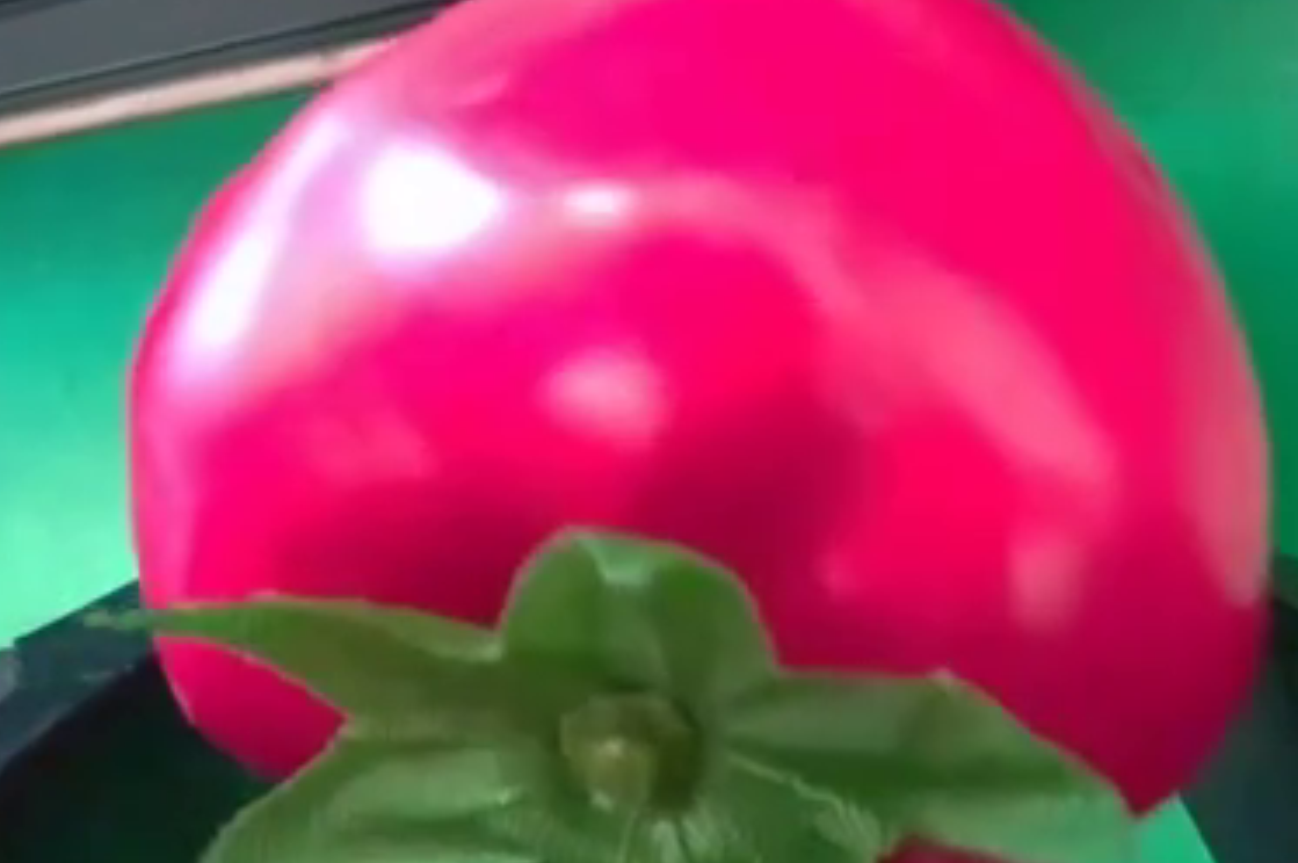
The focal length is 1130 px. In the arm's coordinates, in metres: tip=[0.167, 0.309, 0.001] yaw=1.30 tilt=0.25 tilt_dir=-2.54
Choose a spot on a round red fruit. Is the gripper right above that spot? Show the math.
Round red fruit: at (701, 398)
Spot straight below the gripper: (726, 552)
Gap right in the image ≈ 0.004 m
Gap up in the image ≈ 0.025 m
Image right, in the arm's axes = (cos(yaw), sin(yaw)) = (cos(1.30), sin(1.30)) = (0.267, 0.964)
Image up, in the arm's axes = (-sin(yaw), cos(yaw)) = (-0.964, 0.267)
Move = gap right × image right + gap up × image up = 0.004 × (0.267, 0.964) + 0.025 × (-0.964, 0.267) = (-0.023, 0.011) m
Target = tip + move = (0.167, 0.309) + (-0.023, 0.011) = (0.144, 0.320) m
Length of the move = √((-0.023)² + 0.011²) = 0.025 m
Lined up (within 0.02 m)? 0.025 ≥ 0.02, so no
